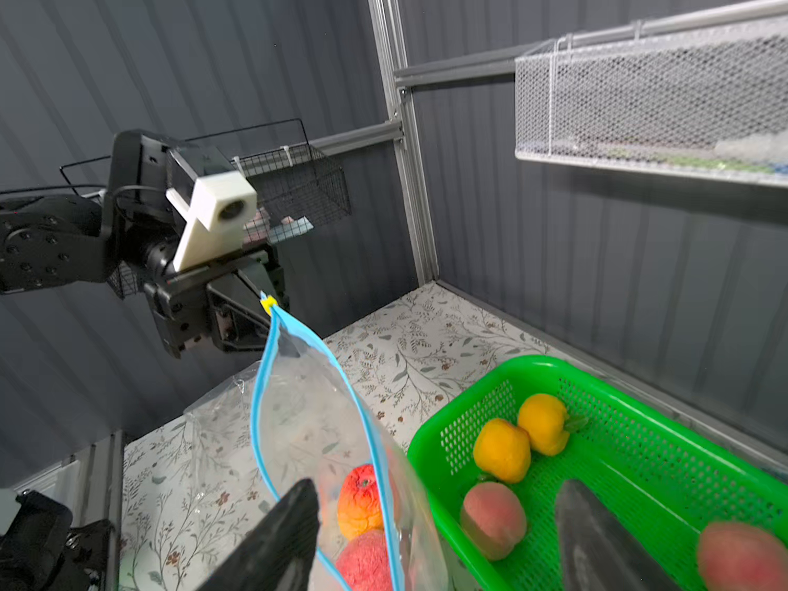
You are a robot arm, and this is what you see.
> Looking down the gripper's axis, how far ahead of the tips is the peach located at (747, 568), in cm?
11.6
> Compute the x-y correction (end-effector frame, no approach) needed to point the gripper at the peach located at (747, 568). [cm] Positive means right and up.
(+26.6, -24.6)
